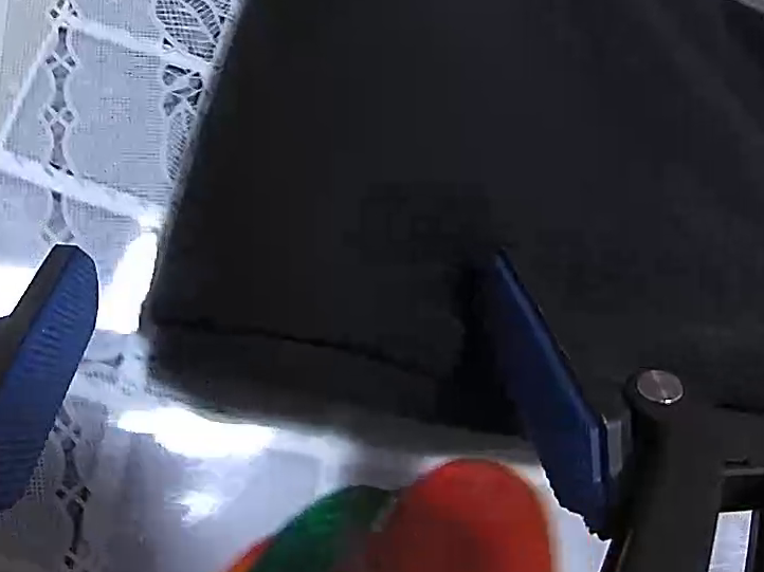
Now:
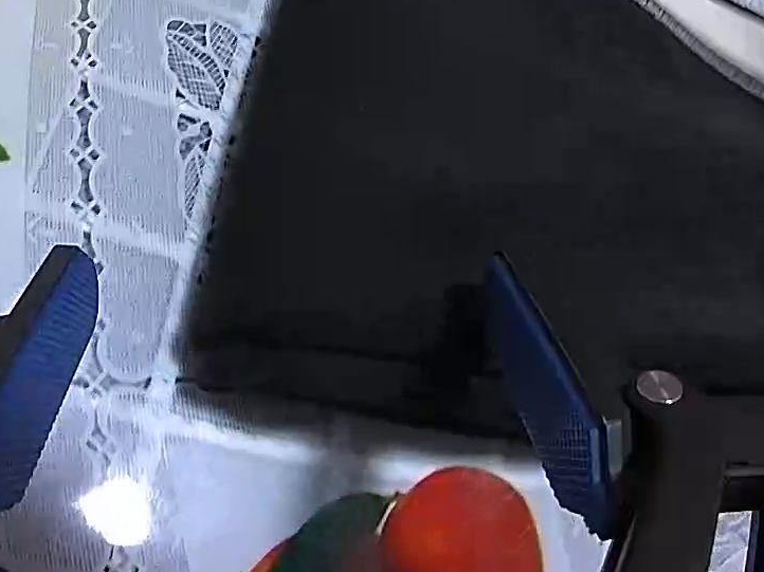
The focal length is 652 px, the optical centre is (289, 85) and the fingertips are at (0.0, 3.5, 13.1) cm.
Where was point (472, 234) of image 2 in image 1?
[473, 208]
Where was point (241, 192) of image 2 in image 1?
[224, 151]
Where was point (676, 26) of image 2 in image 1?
out of view
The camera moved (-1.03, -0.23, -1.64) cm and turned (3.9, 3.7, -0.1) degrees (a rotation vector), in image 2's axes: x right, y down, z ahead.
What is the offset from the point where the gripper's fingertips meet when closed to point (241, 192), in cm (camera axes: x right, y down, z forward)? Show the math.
Match in image 1: (224, 151)
Lens distortion: small
Without the rotation = (224, 151) rotated by (-3.9, -3.7, 0.1) degrees = (180, 197)
Disparity in x = 180 - 241 = -61 px
Pixels from centre = 180 - 289 = -109 px
Depth = (focal length × move right - pixels from centre × move ahead) / disparity = (652 × (-1.03) - (-109) × (-1.64)) / (-61) = (-671.56 - 178.76) / (-61) = -850.32 / (-61) = 13.9 cm
Right of the camera = (x - centre x) × depth / focal length = (241 - 289) × 13.9 / 652 = -1.0 cm
Down from the camera = (y - centre y) × depth / focal length = (192 - 85) × 13.9 / 652 = 2.3 cm
Offset = (right, down, depth) - fingertips = (-1.0, 2.3, 13.9) - (0.0, 3.5, 13.1) = (-1.0, -1.2, 0.8) cm
Would closing now pinch that exact spot? maybe
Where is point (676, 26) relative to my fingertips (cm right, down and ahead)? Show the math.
Match in image 1: out of view, so can't triangulate
Depth ≈ 24.6 cm
Right of the camera ≈ 16.8 cm
Down from the camera ≈ -2.5 cm
Offset = (right, down, depth) - fingertips = (16.8, -2.5, 24.6) - (0.0, 3.5, 13.1) = (16.8, -6.0, 11.5) cm
Would closing now pinch that exact spot? no
